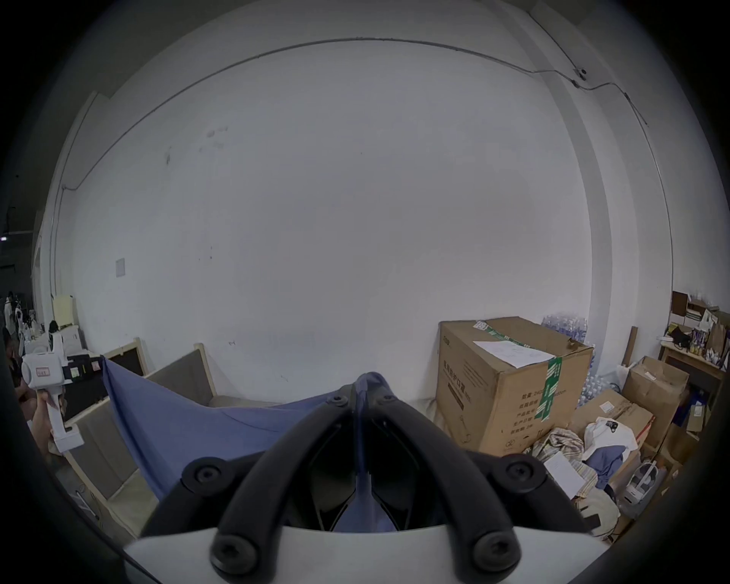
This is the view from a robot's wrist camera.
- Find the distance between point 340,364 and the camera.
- It's 116.9cm away.
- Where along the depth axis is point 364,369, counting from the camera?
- Around 117.7cm.
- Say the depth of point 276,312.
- Around 112.4cm.
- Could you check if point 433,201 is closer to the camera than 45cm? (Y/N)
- N
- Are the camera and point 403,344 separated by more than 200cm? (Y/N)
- N
